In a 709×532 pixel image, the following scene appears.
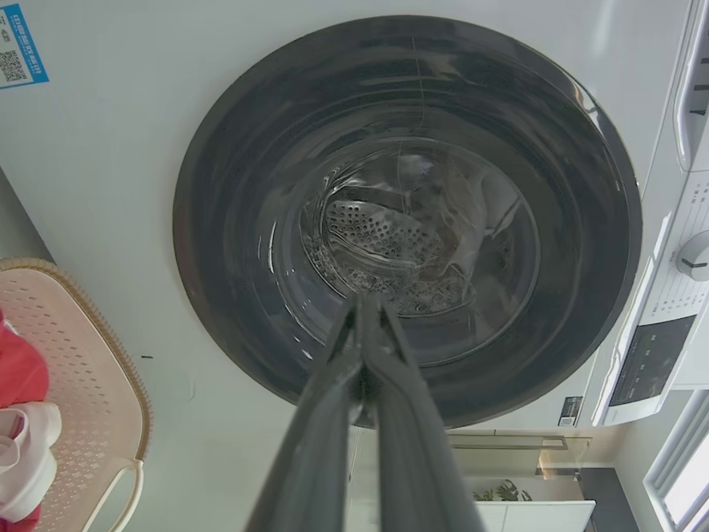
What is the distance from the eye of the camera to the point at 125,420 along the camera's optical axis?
456 millimetres

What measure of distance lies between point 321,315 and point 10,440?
1.155 feet

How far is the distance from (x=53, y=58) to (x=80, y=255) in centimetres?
21.2

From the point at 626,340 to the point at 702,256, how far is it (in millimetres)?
136

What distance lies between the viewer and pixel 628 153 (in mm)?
325

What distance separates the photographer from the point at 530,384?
1.479ft

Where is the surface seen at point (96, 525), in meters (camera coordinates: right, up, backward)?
(-0.299, -0.299, -0.421)

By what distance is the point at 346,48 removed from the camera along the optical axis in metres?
0.325

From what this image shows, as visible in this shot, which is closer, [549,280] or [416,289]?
[549,280]

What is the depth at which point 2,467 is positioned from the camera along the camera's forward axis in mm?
356

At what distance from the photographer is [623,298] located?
377 mm

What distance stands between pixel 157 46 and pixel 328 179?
0.189 meters

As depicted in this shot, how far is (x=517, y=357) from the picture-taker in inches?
17.50

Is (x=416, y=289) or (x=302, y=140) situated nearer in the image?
(x=302, y=140)

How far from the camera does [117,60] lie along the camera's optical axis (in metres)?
0.361

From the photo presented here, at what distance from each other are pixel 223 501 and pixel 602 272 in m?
0.887

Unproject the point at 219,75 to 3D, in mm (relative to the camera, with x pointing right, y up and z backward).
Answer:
(-120, 170, -357)

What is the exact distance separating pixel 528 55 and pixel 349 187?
7.72 inches

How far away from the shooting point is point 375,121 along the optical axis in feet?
1.137

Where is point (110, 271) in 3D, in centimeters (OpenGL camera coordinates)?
(-29.2, -0.6, -46.7)
